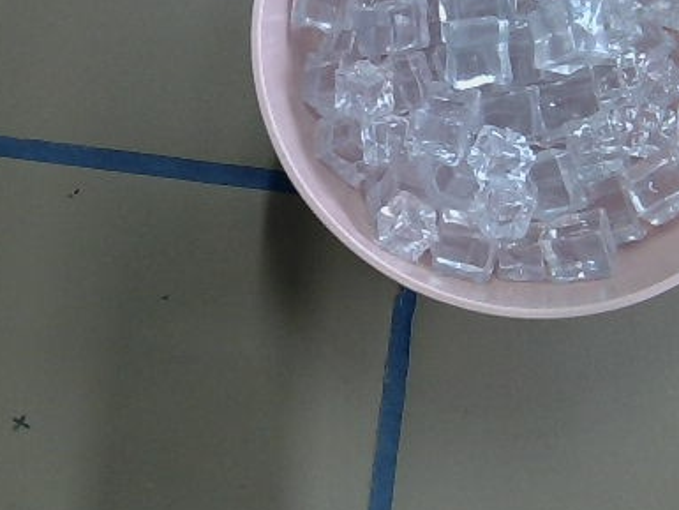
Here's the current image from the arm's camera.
**Question:** does the pink bowl at (531, 53) sit further than 0.15 m away from the lens
Reply YES or NO. Answer "missing" if you can't see it.
**Answer:** YES.

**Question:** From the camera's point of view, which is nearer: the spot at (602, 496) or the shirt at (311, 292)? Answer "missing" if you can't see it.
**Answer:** missing

